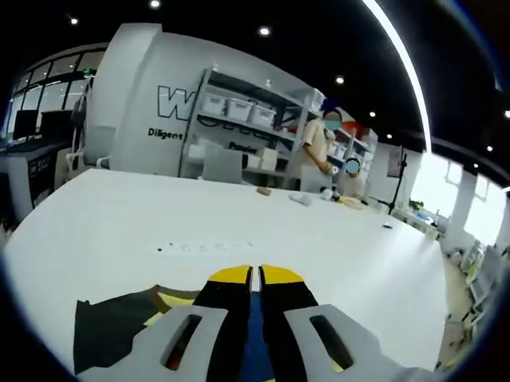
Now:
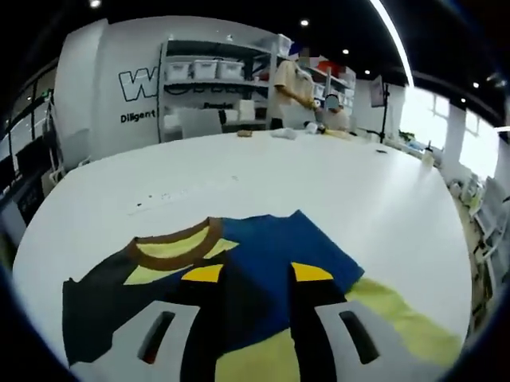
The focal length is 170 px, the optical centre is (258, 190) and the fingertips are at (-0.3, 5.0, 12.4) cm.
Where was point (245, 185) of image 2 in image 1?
[259, 253]
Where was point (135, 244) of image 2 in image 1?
[157, 292]
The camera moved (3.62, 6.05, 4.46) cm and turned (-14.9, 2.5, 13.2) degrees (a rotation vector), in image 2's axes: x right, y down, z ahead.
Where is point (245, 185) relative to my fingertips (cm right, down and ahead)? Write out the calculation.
In image 1: (259, 253)
Lens distortion: too large to triangulate
Estimated depth ~ 36.1 cm
Right of the camera = (x - centre x) * depth / focal length = (245 - 258) * 36.1 / 170 = -2.8 cm
Down from the camera = (y - centre y) * depth / focal length = (185 - 190) * 36.1 / 170 = -1.1 cm
Offset = (right, down, depth) - fingertips = (-2.8, -1.1, 36.1) - (-0.3, 5.0, 12.4) = (-2.5, -6.1, 23.7) cm
Between the fingers? no
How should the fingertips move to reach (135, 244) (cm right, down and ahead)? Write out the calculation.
In image 1: (157, 292)
Lens distortion: too large to triangulate
Estimated depth ~ 17.6 cm
Right of the camera ~ -16.6 cm
Down from the camera ~ 7.3 cm
Offset = (right, down, depth) - fingertips = (-16.6, 7.3, 17.6) - (-0.3, 5.0, 12.4) = (-16.3, 2.3, 5.2) cm
Between the fingers? no
